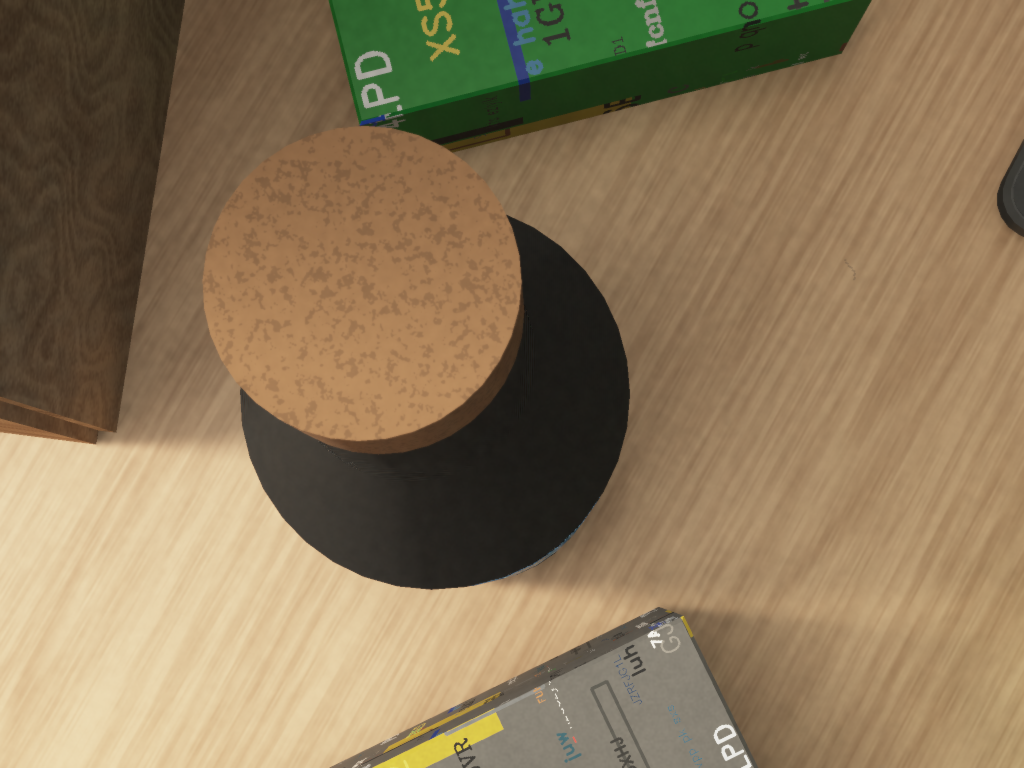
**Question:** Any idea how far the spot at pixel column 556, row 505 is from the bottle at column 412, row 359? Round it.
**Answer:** approx. 8 centimeters

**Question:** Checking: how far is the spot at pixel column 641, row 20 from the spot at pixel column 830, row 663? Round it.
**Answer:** approx. 16 centimeters

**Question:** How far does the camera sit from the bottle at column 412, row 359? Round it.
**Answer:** approx. 14 centimeters

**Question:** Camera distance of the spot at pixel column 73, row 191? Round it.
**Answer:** approx. 32 centimeters

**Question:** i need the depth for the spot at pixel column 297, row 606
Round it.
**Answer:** approx. 37 centimeters

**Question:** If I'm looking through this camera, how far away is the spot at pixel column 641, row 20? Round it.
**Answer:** approx. 34 centimeters

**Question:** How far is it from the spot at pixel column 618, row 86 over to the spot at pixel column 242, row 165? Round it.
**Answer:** approx. 10 centimeters

